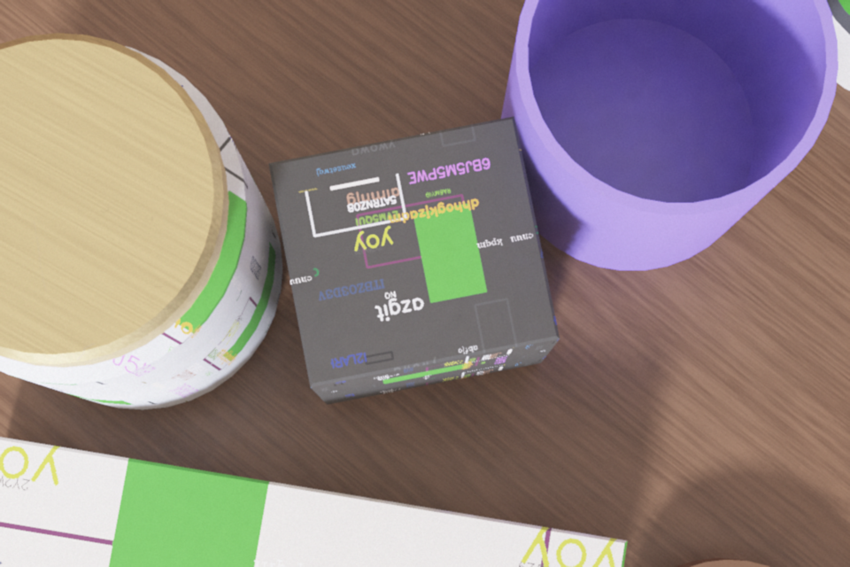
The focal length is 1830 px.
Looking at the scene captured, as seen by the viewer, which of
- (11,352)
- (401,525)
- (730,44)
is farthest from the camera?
(730,44)

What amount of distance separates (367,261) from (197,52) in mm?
124

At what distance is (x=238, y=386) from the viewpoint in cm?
55.1

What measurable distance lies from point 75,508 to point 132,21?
0.154 m

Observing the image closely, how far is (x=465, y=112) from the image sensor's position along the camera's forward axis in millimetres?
561

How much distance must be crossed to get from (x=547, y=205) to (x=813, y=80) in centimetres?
8.2

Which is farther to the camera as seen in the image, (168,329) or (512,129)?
(512,129)

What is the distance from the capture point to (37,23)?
22.22 inches

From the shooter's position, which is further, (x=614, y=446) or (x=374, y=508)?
(x=614, y=446)

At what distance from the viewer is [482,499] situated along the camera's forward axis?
0.547 metres

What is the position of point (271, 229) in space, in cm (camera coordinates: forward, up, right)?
(51.7, 1.5, -4.3)

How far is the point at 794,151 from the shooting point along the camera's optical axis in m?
0.452

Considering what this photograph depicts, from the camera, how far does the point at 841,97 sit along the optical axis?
56.1 centimetres

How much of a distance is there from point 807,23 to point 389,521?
6.90 inches

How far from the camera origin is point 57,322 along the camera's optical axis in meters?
0.414

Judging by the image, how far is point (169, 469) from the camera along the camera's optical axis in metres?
0.510

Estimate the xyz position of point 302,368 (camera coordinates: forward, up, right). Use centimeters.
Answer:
(55.1, -2.5, -3.7)

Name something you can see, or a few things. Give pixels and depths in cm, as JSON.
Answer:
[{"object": "jar", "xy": [125, 229], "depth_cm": 41.7}]
